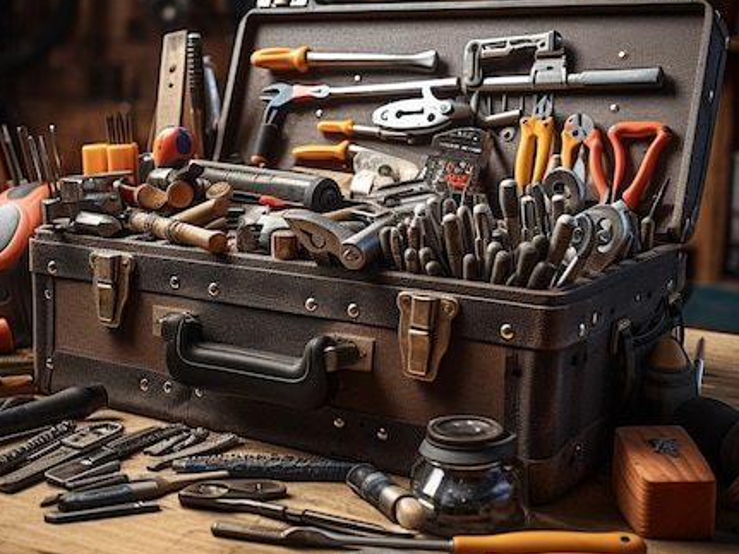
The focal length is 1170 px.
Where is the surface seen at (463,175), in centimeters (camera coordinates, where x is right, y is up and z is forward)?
(14, 15, 168)

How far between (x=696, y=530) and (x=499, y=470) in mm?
203

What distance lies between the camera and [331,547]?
1.13 meters

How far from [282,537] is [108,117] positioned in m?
0.84

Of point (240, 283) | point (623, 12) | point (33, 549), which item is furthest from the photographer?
point (623, 12)

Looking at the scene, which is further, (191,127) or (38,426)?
(191,127)

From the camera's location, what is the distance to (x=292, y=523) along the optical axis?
119 centimetres

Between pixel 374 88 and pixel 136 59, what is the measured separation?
2.55 metres

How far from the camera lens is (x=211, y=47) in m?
3.90

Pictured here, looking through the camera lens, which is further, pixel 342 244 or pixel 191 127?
pixel 191 127

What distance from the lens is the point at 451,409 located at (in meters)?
1.28

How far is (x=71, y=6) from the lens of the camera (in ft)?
13.7

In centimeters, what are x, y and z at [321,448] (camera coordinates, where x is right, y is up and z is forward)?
(-6, -20, 138)

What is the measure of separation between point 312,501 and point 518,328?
0.94 feet

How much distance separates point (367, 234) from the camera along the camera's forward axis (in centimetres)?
131

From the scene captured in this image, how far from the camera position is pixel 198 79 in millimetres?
1859

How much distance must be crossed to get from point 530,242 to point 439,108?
56cm

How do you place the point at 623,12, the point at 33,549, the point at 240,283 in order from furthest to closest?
1. the point at 623,12
2. the point at 240,283
3. the point at 33,549

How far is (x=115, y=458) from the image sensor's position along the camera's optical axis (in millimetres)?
1347

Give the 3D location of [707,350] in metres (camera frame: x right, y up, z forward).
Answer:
(0.54, -0.12, 1.88)

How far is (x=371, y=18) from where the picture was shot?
6.08 feet

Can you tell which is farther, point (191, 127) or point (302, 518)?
point (191, 127)

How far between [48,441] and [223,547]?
36 cm
